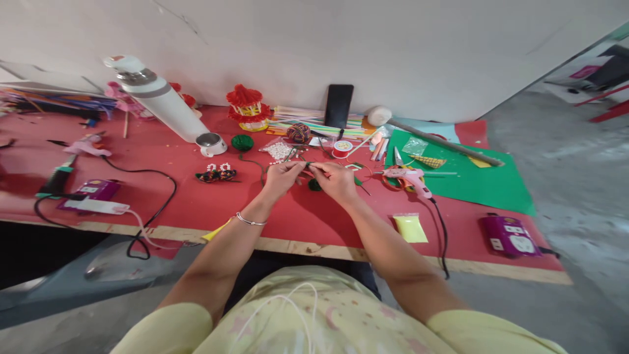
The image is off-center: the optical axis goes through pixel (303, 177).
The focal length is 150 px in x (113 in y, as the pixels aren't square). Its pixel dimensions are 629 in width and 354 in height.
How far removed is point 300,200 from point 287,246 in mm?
137

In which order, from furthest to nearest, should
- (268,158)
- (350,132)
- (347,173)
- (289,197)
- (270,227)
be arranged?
(350,132)
(268,158)
(289,197)
(270,227)
(347,173)

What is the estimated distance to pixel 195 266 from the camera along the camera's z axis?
258 millimetres

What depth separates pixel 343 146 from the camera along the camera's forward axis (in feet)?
1.430

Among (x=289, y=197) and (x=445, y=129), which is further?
(x=445, y=129)

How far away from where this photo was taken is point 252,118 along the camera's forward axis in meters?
0.461

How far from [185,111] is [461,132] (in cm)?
85.6

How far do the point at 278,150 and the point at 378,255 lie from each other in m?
0.410

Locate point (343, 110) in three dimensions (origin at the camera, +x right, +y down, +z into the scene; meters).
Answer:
(0.126, -0.282, 0.489)

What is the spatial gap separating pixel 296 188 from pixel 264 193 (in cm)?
11.7

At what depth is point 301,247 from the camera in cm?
33.2

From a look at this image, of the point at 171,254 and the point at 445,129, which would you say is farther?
the point at 171,254

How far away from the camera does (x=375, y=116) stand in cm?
50.0

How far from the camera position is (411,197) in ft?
1.316

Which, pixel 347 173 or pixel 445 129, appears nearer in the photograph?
pixel 347 173

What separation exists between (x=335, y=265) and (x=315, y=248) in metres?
0.151

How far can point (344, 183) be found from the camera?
0.983 feet

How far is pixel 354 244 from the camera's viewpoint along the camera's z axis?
1.111 ft

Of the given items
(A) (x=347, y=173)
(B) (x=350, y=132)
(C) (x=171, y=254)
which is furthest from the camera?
(C) (x=171, y=254)

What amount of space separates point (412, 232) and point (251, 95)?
59.4cm

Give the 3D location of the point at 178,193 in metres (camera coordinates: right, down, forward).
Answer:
(-0.318, 0.056, 0.393)

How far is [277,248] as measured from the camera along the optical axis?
331mm

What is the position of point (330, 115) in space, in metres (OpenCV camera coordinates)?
(0.085, -0.264, 0.498)
